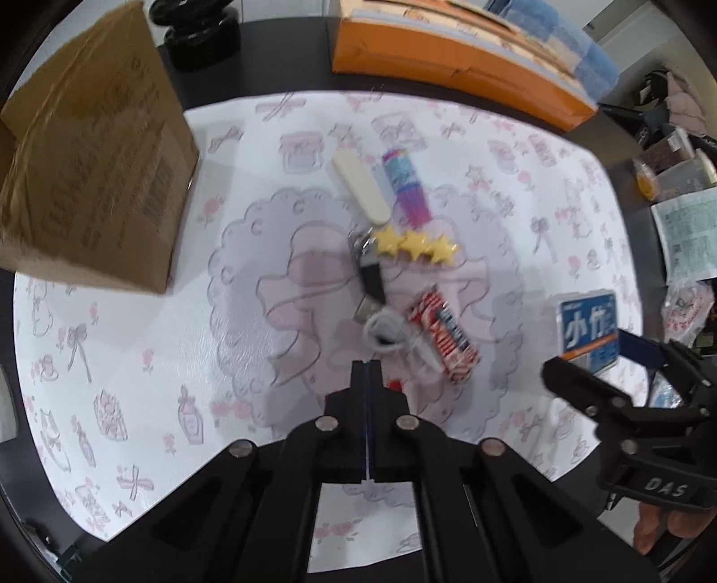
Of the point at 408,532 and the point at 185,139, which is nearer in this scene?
the point at 185,139

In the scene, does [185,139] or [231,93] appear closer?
[185,139]

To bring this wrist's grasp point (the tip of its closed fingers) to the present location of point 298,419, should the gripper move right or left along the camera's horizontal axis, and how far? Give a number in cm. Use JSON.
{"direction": "left", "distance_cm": 4.1}

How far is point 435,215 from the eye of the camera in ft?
0.624

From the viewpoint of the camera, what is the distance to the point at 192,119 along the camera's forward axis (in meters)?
0.159

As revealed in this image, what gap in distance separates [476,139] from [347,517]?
33.3cm

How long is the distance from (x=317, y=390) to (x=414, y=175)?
5.99 inches

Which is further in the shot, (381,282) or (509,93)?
(509,93)

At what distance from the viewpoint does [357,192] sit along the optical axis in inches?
6.69

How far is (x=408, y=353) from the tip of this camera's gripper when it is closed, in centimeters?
5.2

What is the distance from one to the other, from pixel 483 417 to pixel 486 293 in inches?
3.73

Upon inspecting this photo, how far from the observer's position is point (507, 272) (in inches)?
7.83

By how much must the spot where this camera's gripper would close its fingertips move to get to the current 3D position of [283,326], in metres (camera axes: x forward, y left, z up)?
(0.029, 0.049, 0.017)

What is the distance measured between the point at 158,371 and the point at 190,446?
5.4 cm

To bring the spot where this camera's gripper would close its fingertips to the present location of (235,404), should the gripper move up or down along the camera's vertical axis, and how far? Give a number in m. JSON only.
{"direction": "down", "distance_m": 0.032}

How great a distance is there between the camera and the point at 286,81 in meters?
0.180

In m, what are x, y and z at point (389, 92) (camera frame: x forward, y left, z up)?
(0.199, -0.022, 0.185)

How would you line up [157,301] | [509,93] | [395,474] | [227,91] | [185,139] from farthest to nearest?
[509,93]
[227,91]
[157,301]
[185,139]
[395,474]

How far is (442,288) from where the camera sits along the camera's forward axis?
0.185 metres

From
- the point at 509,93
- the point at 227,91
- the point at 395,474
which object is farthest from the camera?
the point at 509,93

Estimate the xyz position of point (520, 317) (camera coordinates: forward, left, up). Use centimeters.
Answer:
(19.7, -12.6, -1.7)

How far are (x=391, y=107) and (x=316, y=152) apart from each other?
0.280 ft

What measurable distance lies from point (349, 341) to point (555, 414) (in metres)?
0.210

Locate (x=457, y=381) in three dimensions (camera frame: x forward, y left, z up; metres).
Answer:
(0.177, -0.064, -0.059)

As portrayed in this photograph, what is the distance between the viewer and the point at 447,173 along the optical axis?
0.650 ft

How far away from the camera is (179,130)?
0.110m

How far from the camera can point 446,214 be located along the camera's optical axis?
192mm
